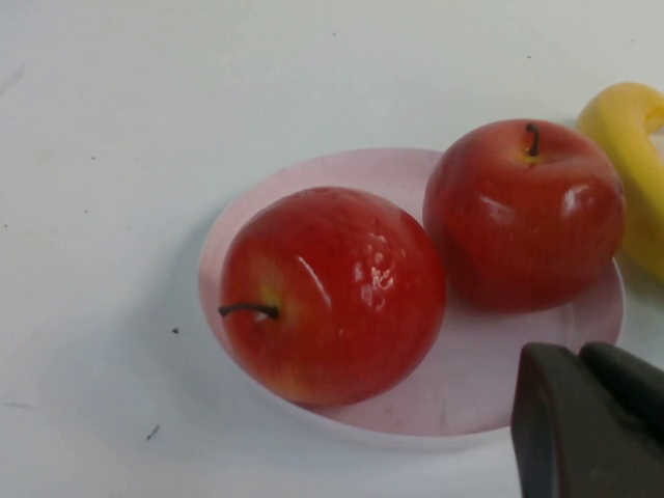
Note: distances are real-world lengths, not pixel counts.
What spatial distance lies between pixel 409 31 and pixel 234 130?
188 mm

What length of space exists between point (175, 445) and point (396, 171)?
0.187 meters

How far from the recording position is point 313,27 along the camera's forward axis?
0.507 metres

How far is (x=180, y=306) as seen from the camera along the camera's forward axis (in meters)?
0.289

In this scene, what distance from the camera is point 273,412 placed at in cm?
24.8

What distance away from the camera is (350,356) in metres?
0.200

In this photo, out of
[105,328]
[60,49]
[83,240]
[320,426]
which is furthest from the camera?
[60,49]

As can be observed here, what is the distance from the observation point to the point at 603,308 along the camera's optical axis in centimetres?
27.1

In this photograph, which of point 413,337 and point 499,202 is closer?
point 413,337

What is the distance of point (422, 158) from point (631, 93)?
0.385ft

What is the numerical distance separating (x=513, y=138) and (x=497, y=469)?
5.06 inches

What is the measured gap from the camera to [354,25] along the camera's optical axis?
509mm

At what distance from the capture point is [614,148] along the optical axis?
306 millimetres

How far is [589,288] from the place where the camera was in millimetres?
280

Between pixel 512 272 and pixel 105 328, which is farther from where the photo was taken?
pixel 105 328

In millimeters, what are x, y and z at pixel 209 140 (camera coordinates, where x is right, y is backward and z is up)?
(-74, -389, 73)

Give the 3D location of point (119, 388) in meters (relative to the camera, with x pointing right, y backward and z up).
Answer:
(-0.085, -0.257, -0.054)

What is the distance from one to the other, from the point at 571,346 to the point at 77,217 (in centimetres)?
25.4

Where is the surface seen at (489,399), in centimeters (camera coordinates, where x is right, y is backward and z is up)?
(6.4, -24.9, -5.7)

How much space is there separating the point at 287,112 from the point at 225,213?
130 mm

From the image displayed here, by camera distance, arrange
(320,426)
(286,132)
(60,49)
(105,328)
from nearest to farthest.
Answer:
1. (320,426)
2. (105,328)
3. (286,132)
4. (60,49)

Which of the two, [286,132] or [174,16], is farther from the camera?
[174,16]

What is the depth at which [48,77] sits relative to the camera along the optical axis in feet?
1.476
